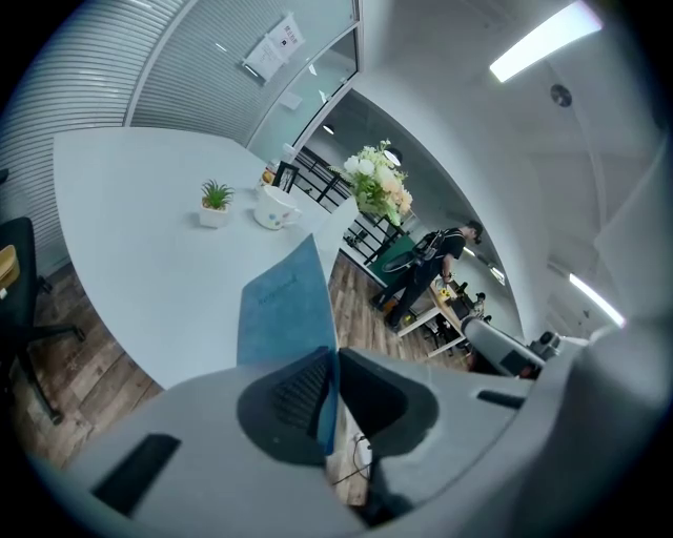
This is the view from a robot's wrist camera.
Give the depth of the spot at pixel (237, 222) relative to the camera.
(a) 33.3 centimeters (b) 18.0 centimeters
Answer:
a
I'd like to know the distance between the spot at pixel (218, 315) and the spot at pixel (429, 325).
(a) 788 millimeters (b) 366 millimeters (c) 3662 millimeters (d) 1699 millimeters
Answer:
c
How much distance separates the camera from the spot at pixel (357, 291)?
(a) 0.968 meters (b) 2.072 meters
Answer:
b
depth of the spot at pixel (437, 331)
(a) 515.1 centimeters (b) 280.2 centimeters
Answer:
b
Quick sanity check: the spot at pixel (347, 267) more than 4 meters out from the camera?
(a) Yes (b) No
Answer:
b
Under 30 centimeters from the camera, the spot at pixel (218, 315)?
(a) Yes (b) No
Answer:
a
